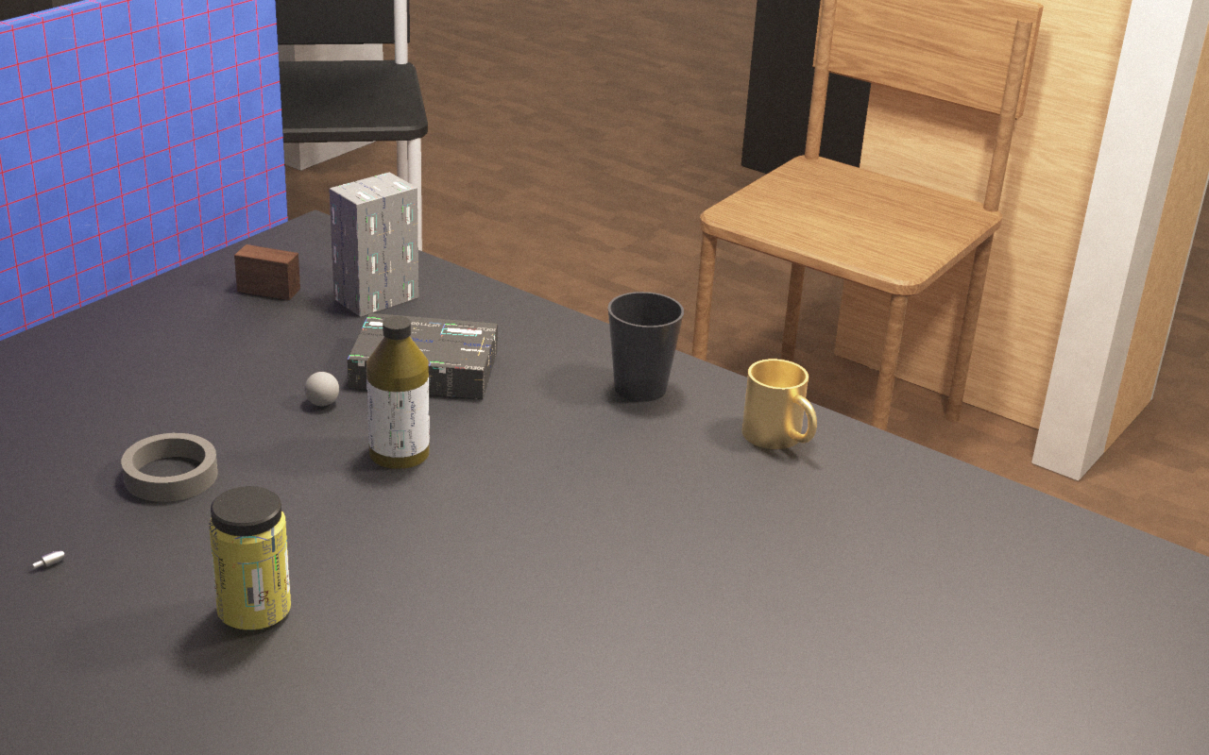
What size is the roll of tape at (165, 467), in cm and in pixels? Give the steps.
Real size: about 9.7 cm
Edges: (123, 472), (217, 462)
Size in the image = sqrt((217 - 123)^2 + (472 - 462)^2) = 95 px
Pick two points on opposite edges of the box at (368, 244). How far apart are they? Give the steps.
Real size: about 11.0 cm
Edges: (331, 246), (417, 243)
Size in the image = sqrt((417 - 331)^2 + (246 - 243)^2) = 86 px
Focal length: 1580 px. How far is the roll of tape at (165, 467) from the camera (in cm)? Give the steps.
Distance = focal length * real size / size in the image = 1580 * 9.7 / 95 = 161.3 cm
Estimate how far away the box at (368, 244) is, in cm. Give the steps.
Distance = focal length * real size / size in the image = 1580 * 11.0 / 86 = 202.1 cm
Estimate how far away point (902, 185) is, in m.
3.03
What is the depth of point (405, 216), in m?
2.02
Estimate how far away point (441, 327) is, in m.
1.94
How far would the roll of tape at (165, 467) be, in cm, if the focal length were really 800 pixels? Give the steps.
Distance = focal length * real size / size in the image = 800 * 9.7 / 95 = 81.7 cm
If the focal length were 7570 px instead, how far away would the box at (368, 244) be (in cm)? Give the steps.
Distance = focal length * real size / size in the image = 7570 * 11.0 / 86 = 968.3 cm
